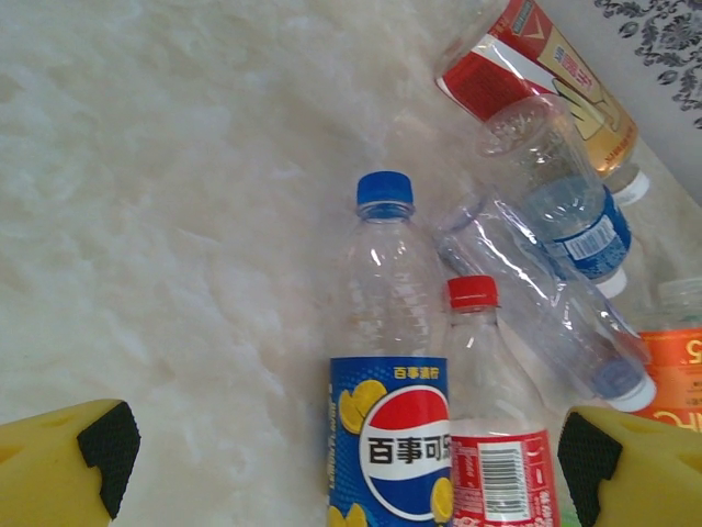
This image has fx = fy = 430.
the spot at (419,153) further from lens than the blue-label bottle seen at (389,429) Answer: Yes
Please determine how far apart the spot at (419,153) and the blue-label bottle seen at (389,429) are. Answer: About 18.9 cm
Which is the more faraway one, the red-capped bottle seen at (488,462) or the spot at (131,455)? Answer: The red-capped bottle seen at (488,462)
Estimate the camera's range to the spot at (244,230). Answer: About 22.9 cm
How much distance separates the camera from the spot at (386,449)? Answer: About 17.8 cm
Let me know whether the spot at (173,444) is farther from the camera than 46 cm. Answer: No
